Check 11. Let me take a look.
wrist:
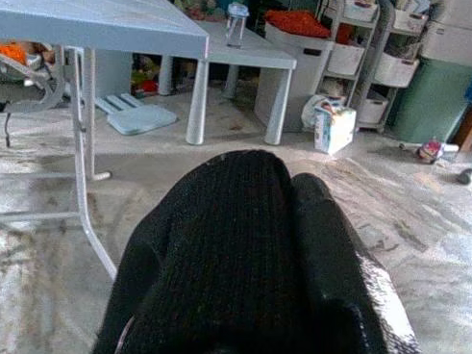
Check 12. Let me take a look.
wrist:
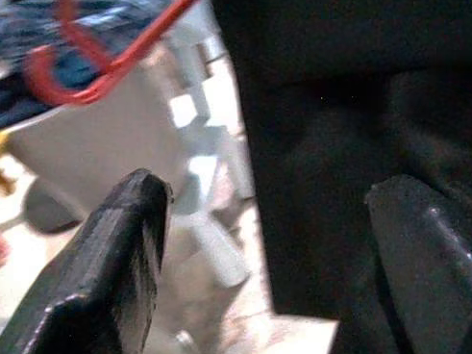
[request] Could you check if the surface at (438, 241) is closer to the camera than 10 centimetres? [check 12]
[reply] yes
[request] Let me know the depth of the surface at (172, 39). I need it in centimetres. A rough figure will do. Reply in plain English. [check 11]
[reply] The camera depth at the surface at (172, 39) is 65 centimetres.
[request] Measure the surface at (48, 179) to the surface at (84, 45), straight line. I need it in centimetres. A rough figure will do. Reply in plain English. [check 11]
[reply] The surface at (48, 179) and the surface at (84, 45) are 95 centimetres apart.
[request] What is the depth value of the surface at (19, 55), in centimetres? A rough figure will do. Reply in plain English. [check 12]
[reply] The surface at (19, 55) is at a depth of 47 centimetres.
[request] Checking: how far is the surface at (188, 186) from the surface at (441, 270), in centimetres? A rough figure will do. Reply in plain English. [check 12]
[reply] Measured in 3D, the distance from the surface at (188, 186) to the surface at (441, 270) is 72 centimetres.
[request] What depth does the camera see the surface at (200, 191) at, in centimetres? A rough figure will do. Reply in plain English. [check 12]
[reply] The picture puts the surface at (200, 191) at a depth of 77 centimetres.
